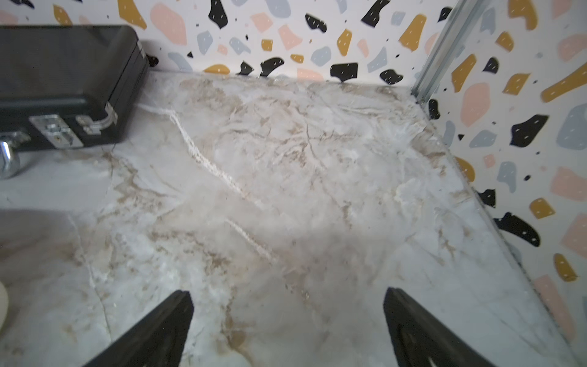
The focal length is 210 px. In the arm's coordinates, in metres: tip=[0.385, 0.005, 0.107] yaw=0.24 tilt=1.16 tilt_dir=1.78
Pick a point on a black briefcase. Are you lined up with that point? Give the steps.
Black briefcase: at (72, 72)
Spot straight below the gripper: (283, 328)
Gap right in the picture ≈ -0.259 m
Gap up in the picture ≈ 0.226 m
Picture right, in the arm's axes = (cos(yaw), sin(yaw)) = (cos(0.24), sin(0.24)) = (0.971, 0.238)
Picture up, in the arm's axes = (-sin(yaw), cos(yaw)) = (-0.238, 0.971)
Move = gap right × picture right + gap up × picture up = -0.259 × (0.971, 0.238) + 0.226 × (-0.238, 0.971) = (-0.305, 0.158) m
Target = tip + move = (0.385, 0.005) + (-0.305, 0.158) = (0.080, 0.163) m
Distance to move = √((-0.305)² + 0.158²) = 0.343 m
Lined up (within 0.02 m)? 0.343 ≥ 0.02, so no
